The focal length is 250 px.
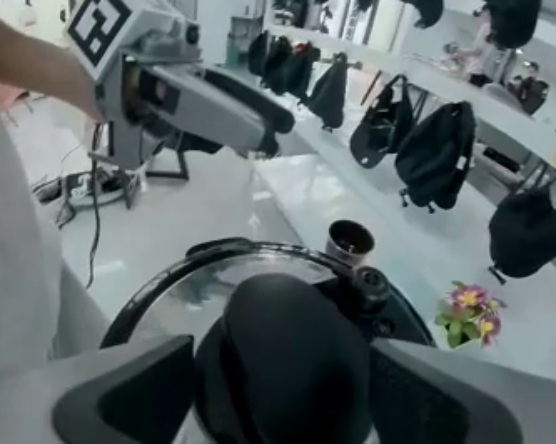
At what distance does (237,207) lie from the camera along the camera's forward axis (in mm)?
1577

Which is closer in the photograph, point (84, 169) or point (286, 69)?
point (286, 69)

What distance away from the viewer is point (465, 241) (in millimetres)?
661

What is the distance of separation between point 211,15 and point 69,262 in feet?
11.72

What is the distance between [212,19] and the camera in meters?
2.91

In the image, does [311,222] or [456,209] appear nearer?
[456,209]

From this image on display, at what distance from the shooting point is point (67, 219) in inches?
49.04

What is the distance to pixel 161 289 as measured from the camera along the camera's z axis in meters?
0.18

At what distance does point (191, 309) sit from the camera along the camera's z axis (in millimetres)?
175

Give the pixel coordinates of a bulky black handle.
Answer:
(286, 368)

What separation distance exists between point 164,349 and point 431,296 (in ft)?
1.88

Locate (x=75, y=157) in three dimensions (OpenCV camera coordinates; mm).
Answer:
(-1615, -512, 1669)

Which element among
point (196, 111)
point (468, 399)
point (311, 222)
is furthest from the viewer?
point (311, 222)

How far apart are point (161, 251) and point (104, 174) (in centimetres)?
67.6

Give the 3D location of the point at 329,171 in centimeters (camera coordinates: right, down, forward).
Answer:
(36.1, -35.6, 171.3)

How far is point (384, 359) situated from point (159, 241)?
1.40 meters

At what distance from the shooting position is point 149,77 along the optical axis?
5.96 inches

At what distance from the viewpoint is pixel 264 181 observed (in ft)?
4.98
